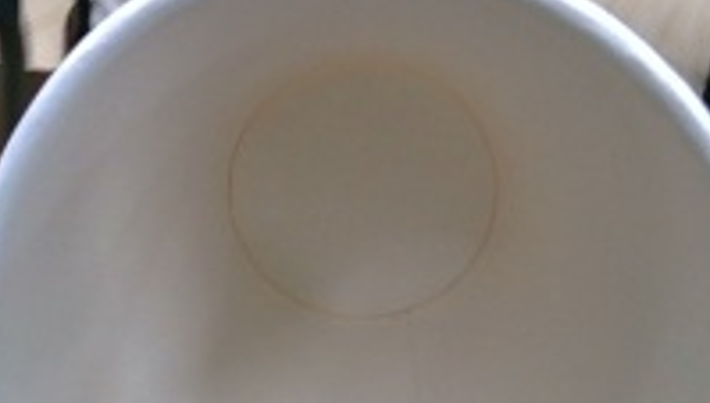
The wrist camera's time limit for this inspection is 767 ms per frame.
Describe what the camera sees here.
The camera looks down into a pale, round container that looks like a paper cup and fills most of the view. Nothing is inside it, and a thin brownish ring runs around the edge of its base. Small bits of a blurry background show in the top corners.
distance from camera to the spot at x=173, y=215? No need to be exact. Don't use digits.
Ten centimetres.
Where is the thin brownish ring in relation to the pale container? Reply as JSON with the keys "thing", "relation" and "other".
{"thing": "thin brownish ring", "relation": "in", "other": "pale container"}
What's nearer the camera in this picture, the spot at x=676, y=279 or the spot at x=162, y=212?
The spot at x=676, y=279.
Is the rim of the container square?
No, the rim that can be seen is curved and looks round.
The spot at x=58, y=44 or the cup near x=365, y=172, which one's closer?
The cup near x=365, y=172.
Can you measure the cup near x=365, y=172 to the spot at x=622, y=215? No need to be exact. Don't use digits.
Five centimetres.
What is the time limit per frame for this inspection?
767 ms per frame
